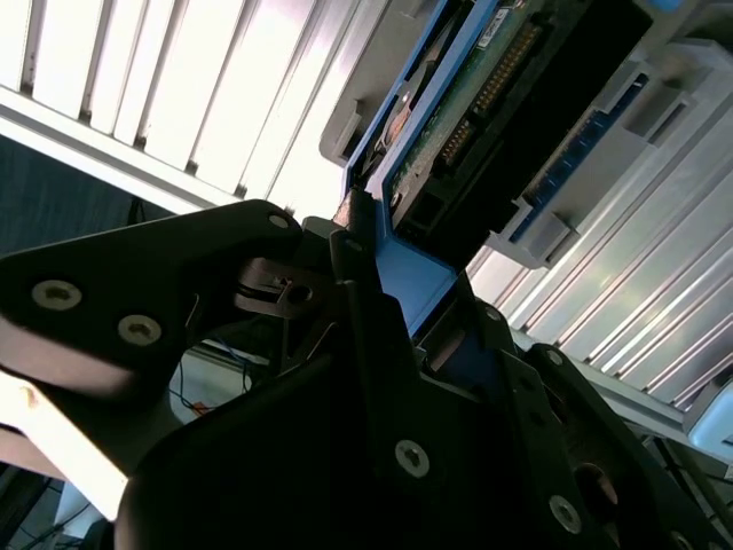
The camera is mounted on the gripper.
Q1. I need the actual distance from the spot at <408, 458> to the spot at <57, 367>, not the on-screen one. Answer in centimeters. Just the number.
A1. 5.2

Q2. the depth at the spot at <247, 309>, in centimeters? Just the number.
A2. 10.6

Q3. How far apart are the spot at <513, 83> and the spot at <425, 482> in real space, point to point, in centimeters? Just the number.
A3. 9.3

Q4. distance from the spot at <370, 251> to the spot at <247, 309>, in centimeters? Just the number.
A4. 3.5

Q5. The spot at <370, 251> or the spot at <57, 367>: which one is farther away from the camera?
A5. spot at <370, 251>

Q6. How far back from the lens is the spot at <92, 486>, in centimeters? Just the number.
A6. 6.6

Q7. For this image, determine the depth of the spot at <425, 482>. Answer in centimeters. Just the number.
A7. 6.2

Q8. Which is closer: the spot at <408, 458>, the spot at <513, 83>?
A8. spot at <408, 458>

